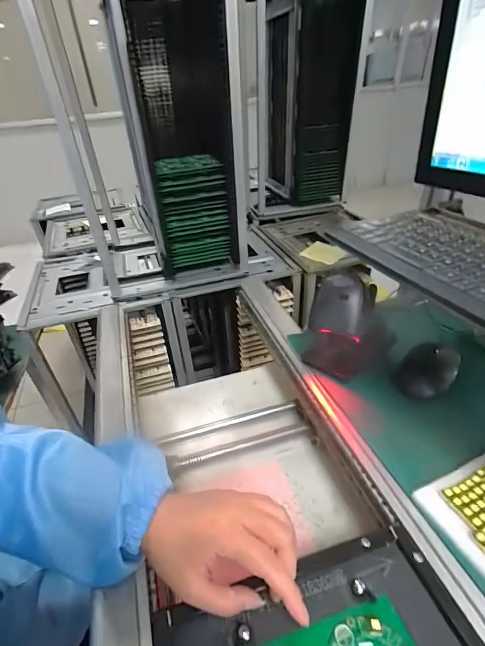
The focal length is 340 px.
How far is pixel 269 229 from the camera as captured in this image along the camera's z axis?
1102mm

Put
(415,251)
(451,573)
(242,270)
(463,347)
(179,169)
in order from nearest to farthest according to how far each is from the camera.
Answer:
(451,573) → (415,251) → (463,347) → (179,169) → (242,270)

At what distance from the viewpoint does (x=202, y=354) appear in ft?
5.00

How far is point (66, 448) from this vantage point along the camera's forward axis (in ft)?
1.10

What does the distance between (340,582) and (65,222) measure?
4.473 feet

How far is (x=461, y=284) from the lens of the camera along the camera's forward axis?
33.2 cm

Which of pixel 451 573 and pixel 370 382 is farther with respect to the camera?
pixel 370 382

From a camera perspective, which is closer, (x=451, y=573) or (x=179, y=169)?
(x=451, y=573)

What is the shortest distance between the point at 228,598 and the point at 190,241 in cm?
67.4

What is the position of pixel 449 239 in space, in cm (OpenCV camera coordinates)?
(24.3, -9.8, 41.9)

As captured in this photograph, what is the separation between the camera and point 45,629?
346 mm

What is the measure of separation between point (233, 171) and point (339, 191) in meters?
0.63

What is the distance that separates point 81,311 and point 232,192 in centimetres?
41.6

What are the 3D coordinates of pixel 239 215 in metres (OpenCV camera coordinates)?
(-0.009, -0.237, 0.780)

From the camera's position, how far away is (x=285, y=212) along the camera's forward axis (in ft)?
3.95

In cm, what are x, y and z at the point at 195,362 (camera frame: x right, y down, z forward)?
(-20.4, 17.2, 147.1)

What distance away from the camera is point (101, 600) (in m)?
0.27

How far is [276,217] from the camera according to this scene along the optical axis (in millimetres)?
1189

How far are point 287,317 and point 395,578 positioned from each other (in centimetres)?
43.5

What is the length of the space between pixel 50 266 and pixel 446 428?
3.257 feet

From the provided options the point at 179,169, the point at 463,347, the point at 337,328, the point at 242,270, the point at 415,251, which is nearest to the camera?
the point at 415,251

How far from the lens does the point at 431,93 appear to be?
1.498 ft

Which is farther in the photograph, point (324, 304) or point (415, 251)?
point (324, 304)
